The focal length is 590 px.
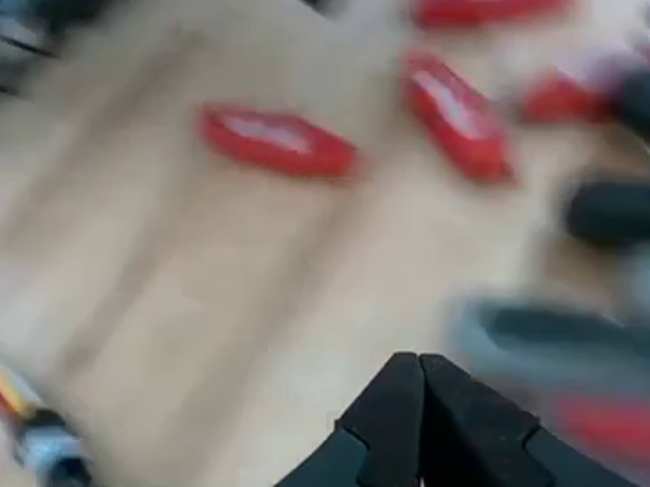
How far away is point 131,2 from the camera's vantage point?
13.69 inches

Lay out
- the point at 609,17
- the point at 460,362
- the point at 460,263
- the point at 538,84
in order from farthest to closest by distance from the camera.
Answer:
the point at 609,17 > the point at 538,84 > the point at 460,263 > the point at 460,362

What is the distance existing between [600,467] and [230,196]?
212 millimetres

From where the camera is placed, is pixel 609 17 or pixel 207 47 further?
pixel 207 47

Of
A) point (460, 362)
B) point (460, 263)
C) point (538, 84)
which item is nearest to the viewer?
point (460, 362)

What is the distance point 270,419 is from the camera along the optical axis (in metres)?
0.199

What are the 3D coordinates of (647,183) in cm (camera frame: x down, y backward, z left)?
(-2.1, -19.7, -11.1)

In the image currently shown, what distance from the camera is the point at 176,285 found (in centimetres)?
23.6

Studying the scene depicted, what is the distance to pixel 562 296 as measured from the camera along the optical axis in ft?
0.668

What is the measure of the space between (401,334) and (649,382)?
8.1 cm

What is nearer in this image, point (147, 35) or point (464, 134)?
point (464, 134)

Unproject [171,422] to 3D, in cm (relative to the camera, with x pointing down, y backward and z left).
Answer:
(6.3, -20.5, 5.4)

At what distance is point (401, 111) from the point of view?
0.870ft

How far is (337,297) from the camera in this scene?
220 millimetres

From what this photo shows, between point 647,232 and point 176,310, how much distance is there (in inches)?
6.79

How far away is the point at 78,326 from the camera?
0.234 m

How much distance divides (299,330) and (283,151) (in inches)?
3.09

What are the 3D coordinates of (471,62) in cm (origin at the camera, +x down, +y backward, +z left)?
(-8.4, -27.3, -6.9)

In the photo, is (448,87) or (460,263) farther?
(448,87)

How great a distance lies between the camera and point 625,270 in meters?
0.203

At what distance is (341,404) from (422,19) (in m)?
0.197

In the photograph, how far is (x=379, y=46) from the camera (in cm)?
29.1

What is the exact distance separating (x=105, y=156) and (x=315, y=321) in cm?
13.9
